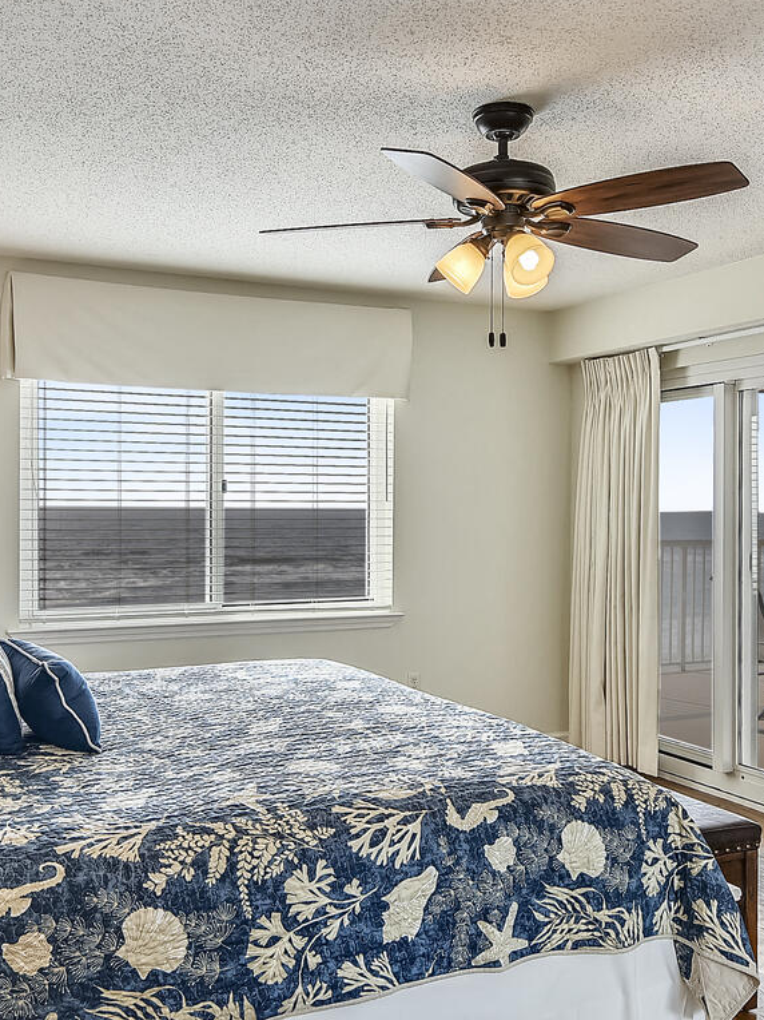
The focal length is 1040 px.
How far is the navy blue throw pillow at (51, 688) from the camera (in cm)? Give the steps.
Edge pixels: (2, 638), (100, 751)
True size ≈ 37.5 cm
Size in the image = √((100 − 2)² + (751 − 638)²) = 150 px
Depth = focal length × true size / size in the image = 1040 × 37.5 / 150 = 260.0 cm
